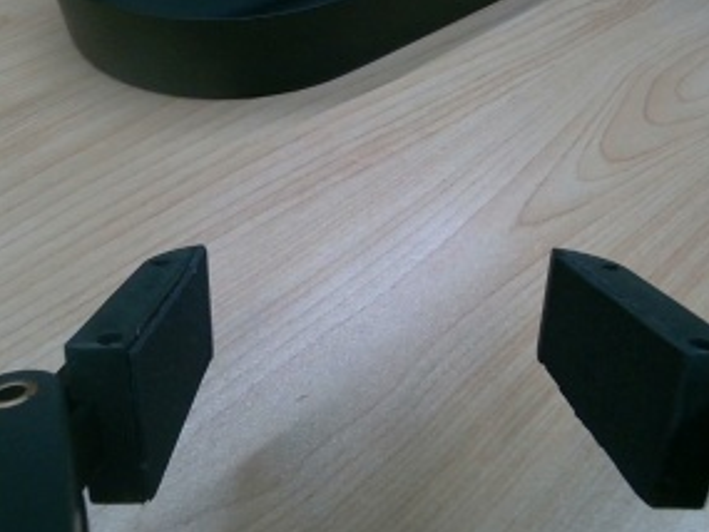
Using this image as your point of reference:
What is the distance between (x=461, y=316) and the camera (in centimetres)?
14.5

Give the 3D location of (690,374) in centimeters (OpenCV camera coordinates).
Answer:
(4.0, 1.3, 6.7)

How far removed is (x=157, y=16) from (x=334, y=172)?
0.078 meters

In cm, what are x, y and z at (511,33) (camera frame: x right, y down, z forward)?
(6.7, -9.9, 23.1)

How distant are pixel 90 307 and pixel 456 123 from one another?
134 mm

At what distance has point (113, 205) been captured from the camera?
0.164m

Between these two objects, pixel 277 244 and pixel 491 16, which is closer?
pixel 277 244

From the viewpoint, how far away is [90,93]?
0.196 m

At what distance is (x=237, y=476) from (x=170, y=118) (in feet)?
0.423

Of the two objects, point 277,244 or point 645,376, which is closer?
point 645,376

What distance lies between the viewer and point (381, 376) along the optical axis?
134 mm

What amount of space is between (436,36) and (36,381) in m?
0.210

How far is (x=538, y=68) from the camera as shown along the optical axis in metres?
0.216

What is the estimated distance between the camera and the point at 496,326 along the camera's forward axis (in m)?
0.143

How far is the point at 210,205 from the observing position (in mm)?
165

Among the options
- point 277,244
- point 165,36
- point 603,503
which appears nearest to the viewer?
point 603,503

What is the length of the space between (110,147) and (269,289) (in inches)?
3.24

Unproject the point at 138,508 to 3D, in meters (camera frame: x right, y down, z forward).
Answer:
(-0.046, 0.051, 0.113)

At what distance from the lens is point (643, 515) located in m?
0.117

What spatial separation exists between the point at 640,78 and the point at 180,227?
0.601ft

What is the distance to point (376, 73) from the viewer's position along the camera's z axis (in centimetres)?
21.0

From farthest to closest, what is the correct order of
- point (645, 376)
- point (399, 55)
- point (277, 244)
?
point (399, 55), point (277, 244), point (645, 376)
